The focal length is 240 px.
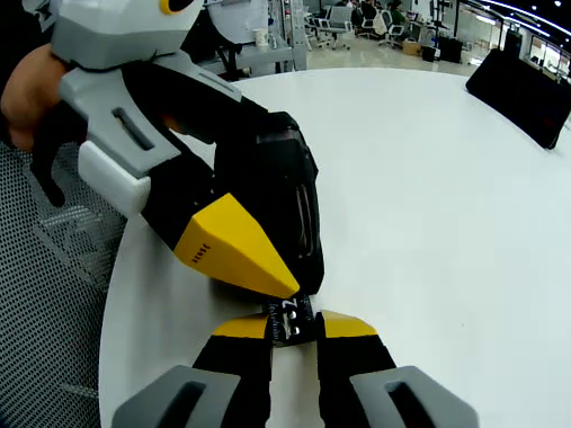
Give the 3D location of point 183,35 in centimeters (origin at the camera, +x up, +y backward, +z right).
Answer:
(10.8, -10.6, -6.3)

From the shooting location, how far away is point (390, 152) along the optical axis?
0.215m

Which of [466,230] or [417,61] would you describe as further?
[417,61]

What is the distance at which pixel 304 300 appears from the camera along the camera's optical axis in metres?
0.122

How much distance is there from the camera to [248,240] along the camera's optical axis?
0.287 ft

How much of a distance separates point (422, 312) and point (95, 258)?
0.254 m

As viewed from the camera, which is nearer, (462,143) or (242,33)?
(462,143)

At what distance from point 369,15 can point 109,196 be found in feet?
17.229

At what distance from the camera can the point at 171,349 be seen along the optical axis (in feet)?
0.381

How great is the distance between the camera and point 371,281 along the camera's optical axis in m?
0.136

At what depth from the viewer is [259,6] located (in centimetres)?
77.4

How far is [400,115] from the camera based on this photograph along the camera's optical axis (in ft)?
0.870

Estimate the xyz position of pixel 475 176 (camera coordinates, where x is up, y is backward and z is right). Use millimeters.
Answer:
(35, -183, 192)

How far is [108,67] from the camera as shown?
0.074 m

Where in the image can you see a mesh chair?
(20,297)

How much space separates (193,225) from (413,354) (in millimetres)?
129

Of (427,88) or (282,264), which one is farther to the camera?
(427,88)

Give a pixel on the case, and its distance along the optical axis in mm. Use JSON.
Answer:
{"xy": [291, 321], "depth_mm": 114}

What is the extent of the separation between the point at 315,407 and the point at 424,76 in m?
0.566
